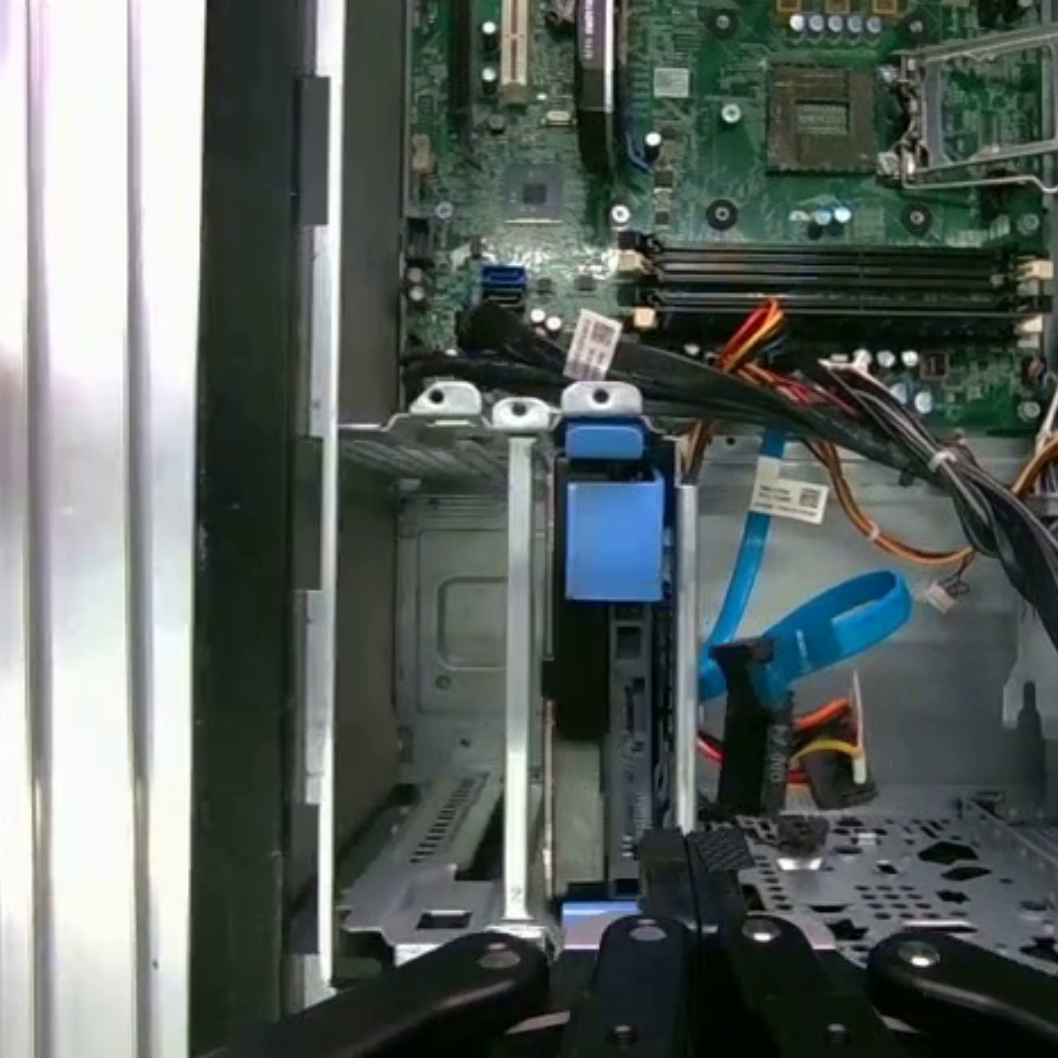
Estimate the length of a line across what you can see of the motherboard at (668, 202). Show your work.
Real span ≈ 24.3 cm
Edge pixels: (409, 202), (1045, 202)
Apparent span = 1045 - 409 = 636 px
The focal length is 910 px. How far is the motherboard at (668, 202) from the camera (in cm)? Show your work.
Depth = focal length × real span / apparent span = 910 × 24.3 / 636 = 34.8 cm
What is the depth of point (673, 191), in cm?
34.3
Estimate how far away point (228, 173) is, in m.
0.181
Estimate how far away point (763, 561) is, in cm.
35.6
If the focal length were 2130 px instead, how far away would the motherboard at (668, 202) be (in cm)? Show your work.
Depth = focal length × real span / apparent span = 2130 × 24.3 / 636 = 81.4 cm
